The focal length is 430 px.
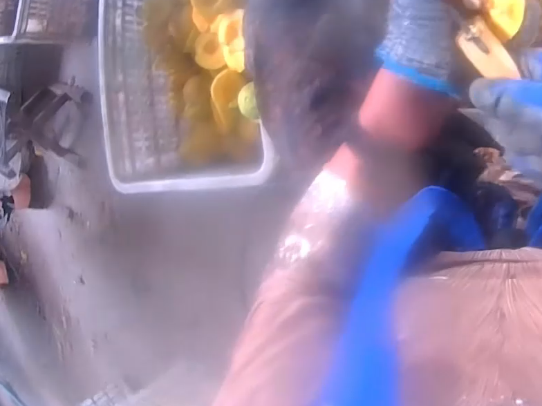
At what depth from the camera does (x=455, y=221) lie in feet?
0.921

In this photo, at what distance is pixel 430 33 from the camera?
226mm

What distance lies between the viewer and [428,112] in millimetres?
267

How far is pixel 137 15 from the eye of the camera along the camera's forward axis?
2.515 feet

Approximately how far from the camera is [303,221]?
1.067 feet

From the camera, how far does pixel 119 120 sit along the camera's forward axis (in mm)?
750

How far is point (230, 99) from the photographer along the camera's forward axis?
72.5cm

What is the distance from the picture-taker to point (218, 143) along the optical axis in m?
0.849

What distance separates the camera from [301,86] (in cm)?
37.5
